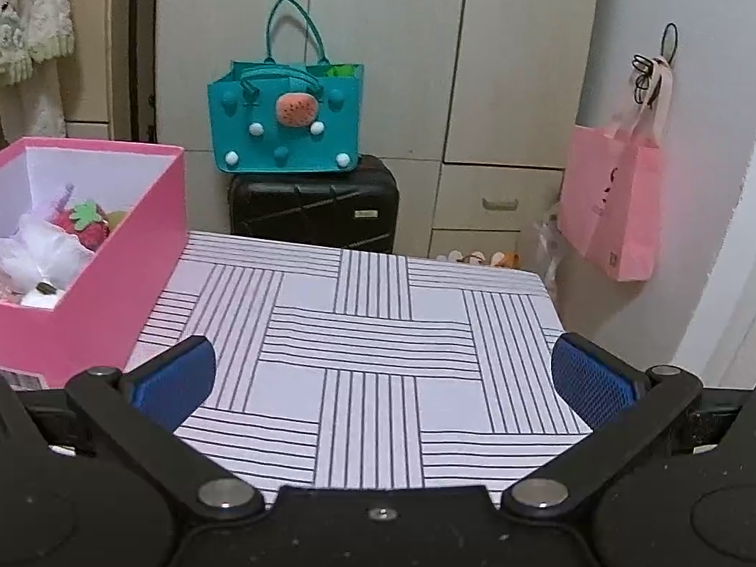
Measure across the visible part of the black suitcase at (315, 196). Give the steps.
True span ≈ 35.0 cm
Edge pixels: (229, 187), (398, 206)
Apparent span = √((398 − 229)² + (206 − 187)²) = 170 px
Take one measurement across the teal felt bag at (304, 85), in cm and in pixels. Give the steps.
True span ≈ 29.7 cm
Edge pixels: (208, 85), (361, 85)
Apparent span = 361 − 208 = 153 px
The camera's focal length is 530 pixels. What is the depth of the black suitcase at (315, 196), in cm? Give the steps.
Depth = focal length × true span / apparent span = 530 × 35.0 / 170 = 109.1 cm
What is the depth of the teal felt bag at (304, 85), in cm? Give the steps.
Depth = focal length × true span / apparent span = 530 × 29.7 / 153 = 102.9 cm
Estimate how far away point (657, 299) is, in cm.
90.0
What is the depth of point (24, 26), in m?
0.950
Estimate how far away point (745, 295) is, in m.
0.761
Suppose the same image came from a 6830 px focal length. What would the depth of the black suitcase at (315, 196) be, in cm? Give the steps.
Depth = focal length × true span / apparent span = 6830 × 35.0 / 170 = 1406.2 cm
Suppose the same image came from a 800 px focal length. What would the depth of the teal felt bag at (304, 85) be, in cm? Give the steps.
Depth = focal length × true span / apparent span = 800 × 29.7 / 153 = 155.3 cm
